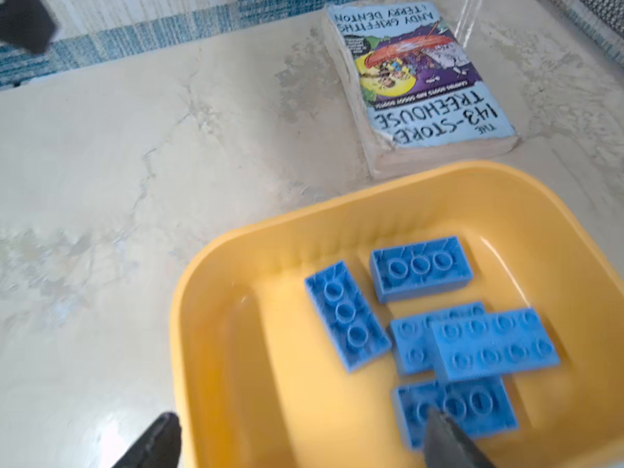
- Distance check: which is farther from the gripper's fingertips, the blue brick at (417, 269) or the book?
= book
- if the blue lego at (357, 334) stays where it is, does the gripper have to go left to line up with it?
= no
- On the screen, which way vertically is the book from the blue lego at (357, 334)? Up or down?
= up
